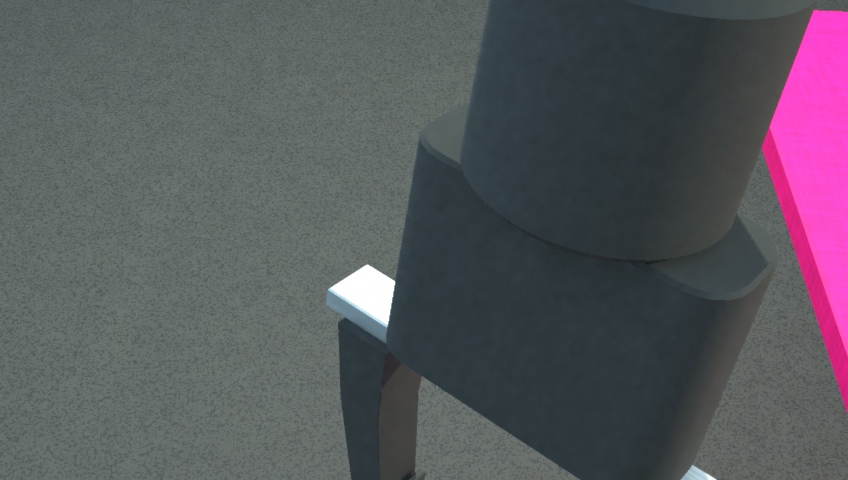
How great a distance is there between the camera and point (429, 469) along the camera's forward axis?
1.693 meters

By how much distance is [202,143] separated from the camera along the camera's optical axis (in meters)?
2.347

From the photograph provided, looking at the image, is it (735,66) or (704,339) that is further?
(704,339)

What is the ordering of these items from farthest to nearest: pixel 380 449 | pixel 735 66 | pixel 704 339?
pixel 380 449 > pixel 704 339 > pixel 735 66

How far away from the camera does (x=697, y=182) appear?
0.197m

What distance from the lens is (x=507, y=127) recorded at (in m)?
0.201

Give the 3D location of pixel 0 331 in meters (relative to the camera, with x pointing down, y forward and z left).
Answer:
(0.156, 1.902, 0.721)

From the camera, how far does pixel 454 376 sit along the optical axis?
0.254 meters

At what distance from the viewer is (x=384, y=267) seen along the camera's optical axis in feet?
6.732

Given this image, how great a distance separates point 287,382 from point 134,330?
296 mm

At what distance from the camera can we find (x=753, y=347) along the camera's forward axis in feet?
6.269

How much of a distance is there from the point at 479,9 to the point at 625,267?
2.688m

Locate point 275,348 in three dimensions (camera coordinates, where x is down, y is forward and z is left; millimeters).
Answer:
(183, 1884, 250)

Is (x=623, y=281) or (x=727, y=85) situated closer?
(x=727, y=85)

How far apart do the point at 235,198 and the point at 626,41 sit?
206.4 cm

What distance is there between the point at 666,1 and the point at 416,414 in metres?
0.161

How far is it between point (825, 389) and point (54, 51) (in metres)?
1.853

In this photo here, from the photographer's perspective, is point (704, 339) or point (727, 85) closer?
point (727, 85)

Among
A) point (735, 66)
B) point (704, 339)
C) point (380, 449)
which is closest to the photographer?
point (735, 66)

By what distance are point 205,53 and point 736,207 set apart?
252.6cm

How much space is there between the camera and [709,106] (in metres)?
0.187

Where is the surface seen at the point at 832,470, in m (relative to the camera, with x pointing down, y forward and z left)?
(0.352, 1.708, -0.624)

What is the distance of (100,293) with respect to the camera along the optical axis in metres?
1.981
